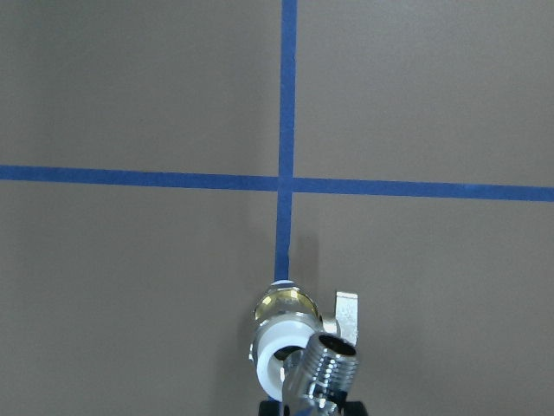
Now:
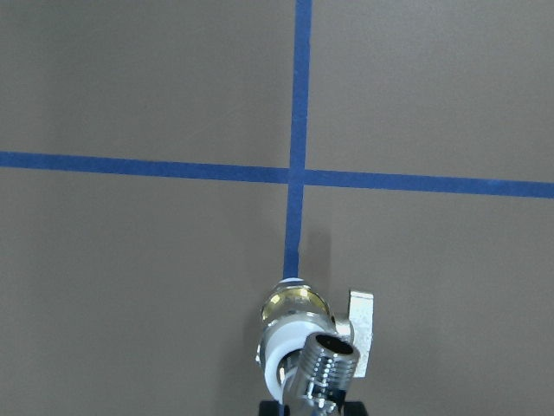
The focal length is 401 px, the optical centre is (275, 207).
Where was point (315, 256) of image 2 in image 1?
[304, 259]
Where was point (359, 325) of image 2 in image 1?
[345, 323]
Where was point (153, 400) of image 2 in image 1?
[153, 399]
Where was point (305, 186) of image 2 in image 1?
[293, 193]
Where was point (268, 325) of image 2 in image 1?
[260, 325]
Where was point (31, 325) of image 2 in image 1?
[34, 330]
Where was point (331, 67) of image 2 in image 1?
[316, 80]
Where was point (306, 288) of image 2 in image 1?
[296, 289]
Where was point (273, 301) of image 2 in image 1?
[264, 302]
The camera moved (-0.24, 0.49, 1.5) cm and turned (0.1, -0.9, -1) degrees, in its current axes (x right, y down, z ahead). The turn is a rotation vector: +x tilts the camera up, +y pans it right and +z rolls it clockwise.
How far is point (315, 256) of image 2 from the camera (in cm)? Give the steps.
Match in image 1: (304, 259)
Lens distortion: small
Corrected for the turn = (304, 259) rotated by (-0.1, 0.9, 1) degrees = (309, 260)
Parallax in x = 309 - 315 = -6 px, too small to triangulate
Depth by eye ≈ 26.3 cm
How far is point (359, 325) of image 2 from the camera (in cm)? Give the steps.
Match in image 1: (345, 323)
Lens distortion: small
Corrected for the turn = (345, 323) rotated by (-0.1, 0.9, 1) degrees = (349, 325)
Parallax in x = 349 - 359 = -10 px
Pixels from centre = 349 - 275 = 74 px
Depth = (focal length * move right - pixels from centre * move ahead) / parallax = (401 * (-0.24) - 74 * 1.5) / (-10) = (-96.24 - 111) / (-10) = -207.24 / (-10) = 20.7 cm
